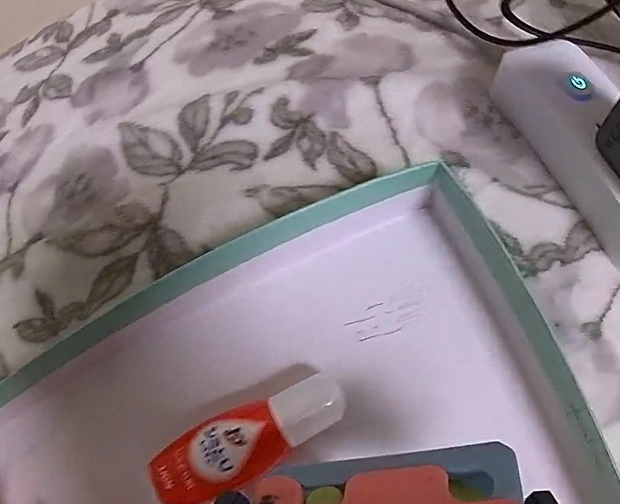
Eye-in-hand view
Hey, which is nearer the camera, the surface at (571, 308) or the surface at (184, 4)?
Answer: The surface at (571, 308)
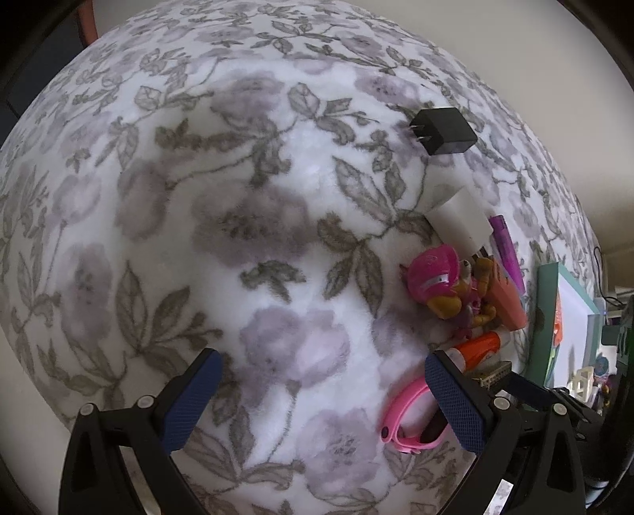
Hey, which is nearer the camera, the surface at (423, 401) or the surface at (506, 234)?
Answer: The surface at (423, 401)
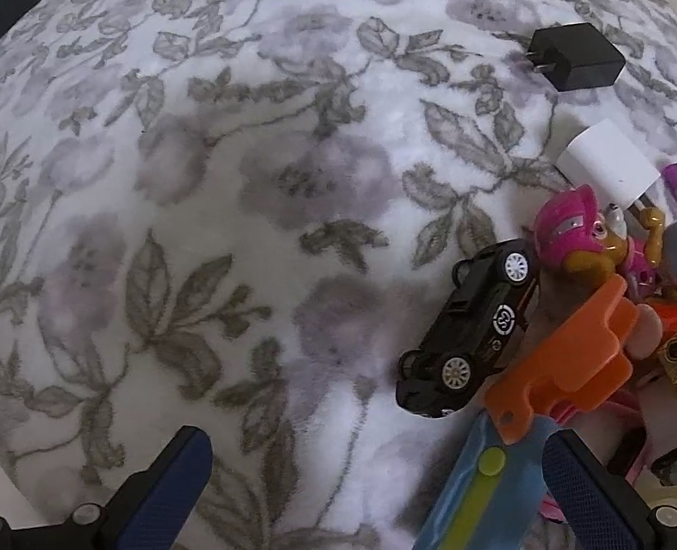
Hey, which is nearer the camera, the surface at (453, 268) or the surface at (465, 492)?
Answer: The surface at (465, 492)
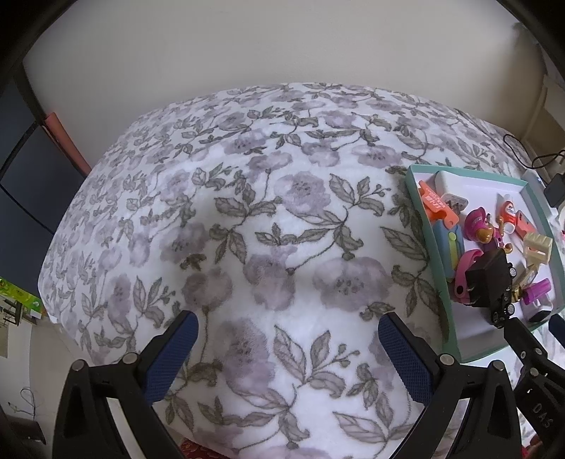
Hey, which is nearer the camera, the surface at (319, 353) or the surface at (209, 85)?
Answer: The surface at (319, 353)
